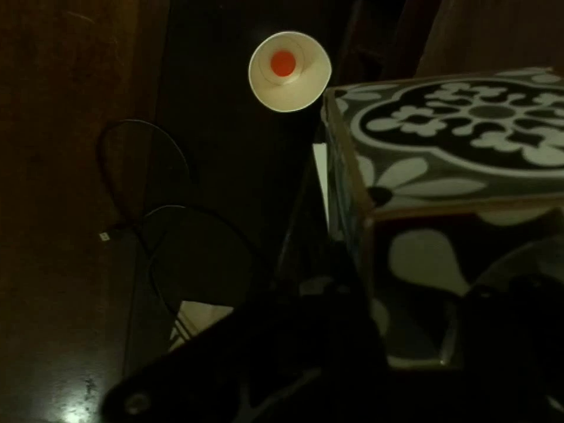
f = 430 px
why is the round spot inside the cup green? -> It's not green, it's red-orange.
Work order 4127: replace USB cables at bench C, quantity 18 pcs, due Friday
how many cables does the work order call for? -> 18 pcs
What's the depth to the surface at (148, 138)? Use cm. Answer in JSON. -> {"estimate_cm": 60.5}
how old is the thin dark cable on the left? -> I can't tell the cable's age from a photo.
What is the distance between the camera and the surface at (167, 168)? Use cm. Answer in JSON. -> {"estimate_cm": 62.7}
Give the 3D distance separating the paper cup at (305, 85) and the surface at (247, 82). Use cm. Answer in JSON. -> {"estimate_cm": 11.3}
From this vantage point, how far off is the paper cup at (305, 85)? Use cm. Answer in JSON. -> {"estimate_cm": 50.9}
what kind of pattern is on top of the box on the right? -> It has a pale floral design on a dark background, like a decorative tile.
